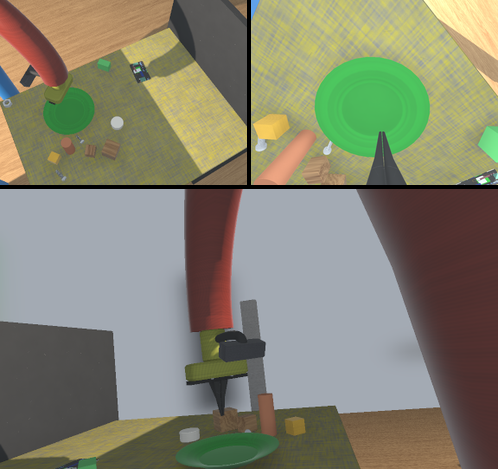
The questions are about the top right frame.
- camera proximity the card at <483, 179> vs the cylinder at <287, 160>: the cylinder
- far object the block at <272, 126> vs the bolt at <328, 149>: the bolt
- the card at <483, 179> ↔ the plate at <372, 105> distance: 299 mm
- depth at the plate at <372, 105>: 179 mm
